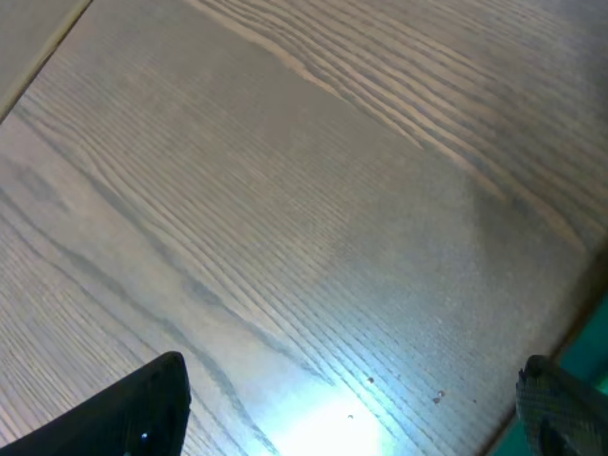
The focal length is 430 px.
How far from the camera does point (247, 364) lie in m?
0.336

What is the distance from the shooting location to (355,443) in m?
0.298

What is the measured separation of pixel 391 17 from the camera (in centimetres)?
34.9

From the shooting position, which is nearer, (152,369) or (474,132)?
(152,369)

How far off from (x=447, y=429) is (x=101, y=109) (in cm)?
41.3

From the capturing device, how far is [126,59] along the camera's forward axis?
0.436 m

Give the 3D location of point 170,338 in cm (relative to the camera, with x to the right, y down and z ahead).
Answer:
(-10.8, 9.0, 36.3)

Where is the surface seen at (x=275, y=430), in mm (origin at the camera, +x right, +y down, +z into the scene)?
(-21, 150, 320)

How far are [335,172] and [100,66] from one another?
10.82 inches

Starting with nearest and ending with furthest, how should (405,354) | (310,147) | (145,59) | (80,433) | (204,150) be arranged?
(80,433)
(405,354)
(310,147)
(204,150)
(145,59)

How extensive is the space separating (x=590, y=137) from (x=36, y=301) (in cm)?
48.4

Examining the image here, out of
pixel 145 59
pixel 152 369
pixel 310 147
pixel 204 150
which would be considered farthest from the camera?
pixel 145 59

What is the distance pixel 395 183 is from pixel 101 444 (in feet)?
0.922

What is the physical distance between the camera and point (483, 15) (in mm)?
322

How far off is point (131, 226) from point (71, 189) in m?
0.081

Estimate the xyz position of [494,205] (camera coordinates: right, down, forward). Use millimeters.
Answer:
(137, -16, 294)

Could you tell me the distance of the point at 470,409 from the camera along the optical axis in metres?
0.276

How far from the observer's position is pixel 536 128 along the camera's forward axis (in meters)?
0.293

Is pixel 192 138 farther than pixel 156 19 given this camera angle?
No

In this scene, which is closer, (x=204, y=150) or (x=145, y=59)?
(x=204, y=150)

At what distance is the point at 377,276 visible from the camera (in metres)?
0.314

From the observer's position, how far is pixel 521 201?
28.8 cm

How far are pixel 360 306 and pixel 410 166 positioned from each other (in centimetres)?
11.3
